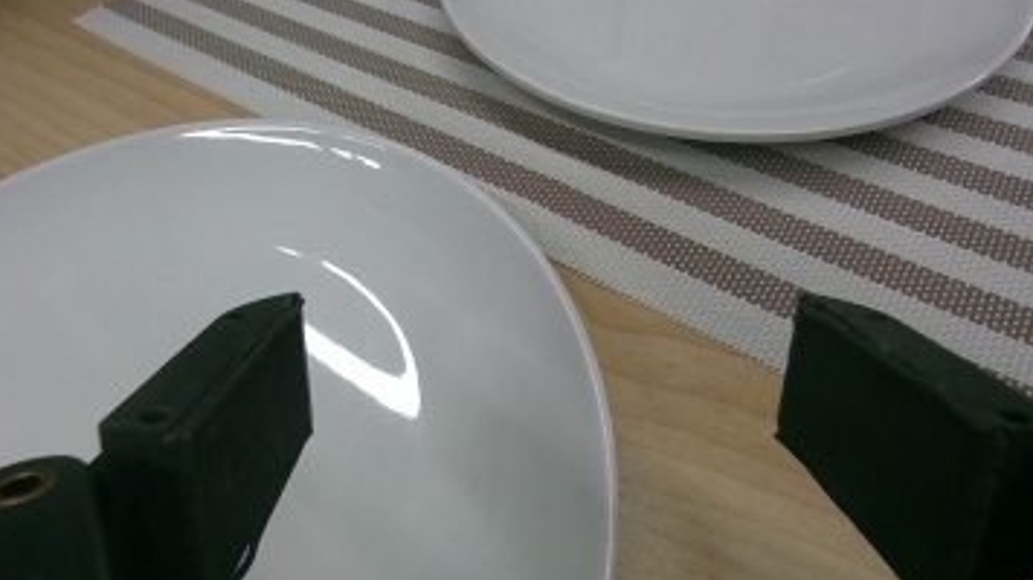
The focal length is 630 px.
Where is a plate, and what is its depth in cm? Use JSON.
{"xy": [703, 39], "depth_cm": 21.8}
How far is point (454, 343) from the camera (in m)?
0.149
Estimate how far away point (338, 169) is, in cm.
17.4
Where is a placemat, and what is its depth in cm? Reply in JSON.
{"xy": [929, 221], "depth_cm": 17.1}
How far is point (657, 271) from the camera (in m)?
0.169
